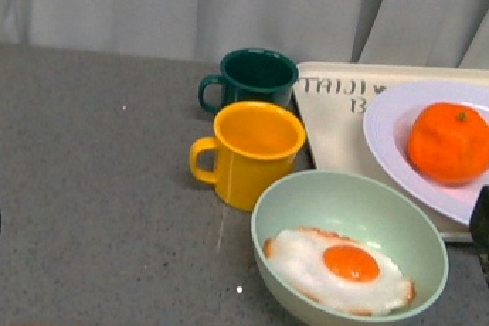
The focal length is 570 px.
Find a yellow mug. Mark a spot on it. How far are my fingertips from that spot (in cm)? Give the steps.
Where the fingertips would meet: at (236, 200), depth ~ 10.2 cm
Yellow mug: at (257, 142), depth ~ 50.4 cm
Ahead = object depth - fingertip depth = 50.4 - 10.2 = 40.2 cm
Right of the fingertips ~ 5.9 cm
Down from the fingertips ~ 2.2 cm
Total distance = sqrt(ahead**2 + right**2 + down**2) = sqrt(40.2**2 + 5.9**2 + 2.2**2) = 40.7 cm
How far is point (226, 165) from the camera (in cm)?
46.8
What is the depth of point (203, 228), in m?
0.467
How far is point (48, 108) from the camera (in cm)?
60.5
